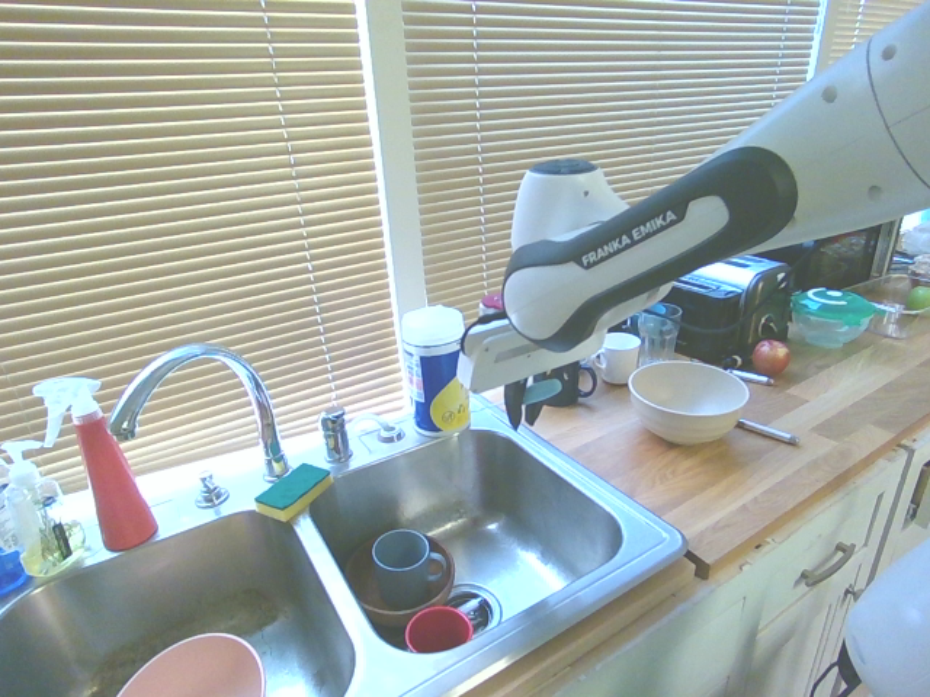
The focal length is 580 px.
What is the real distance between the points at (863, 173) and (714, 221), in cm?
8.6
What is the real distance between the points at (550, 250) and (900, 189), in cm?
23.5
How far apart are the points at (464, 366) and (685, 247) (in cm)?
31.2
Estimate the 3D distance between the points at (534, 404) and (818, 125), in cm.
46.8
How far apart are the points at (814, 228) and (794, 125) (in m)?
0.068
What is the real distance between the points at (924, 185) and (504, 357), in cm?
40.8
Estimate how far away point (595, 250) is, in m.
0.450
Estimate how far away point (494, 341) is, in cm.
64.3
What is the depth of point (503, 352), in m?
0.663
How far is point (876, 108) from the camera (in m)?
0.335
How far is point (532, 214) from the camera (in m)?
0.576
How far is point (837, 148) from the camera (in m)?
0.352
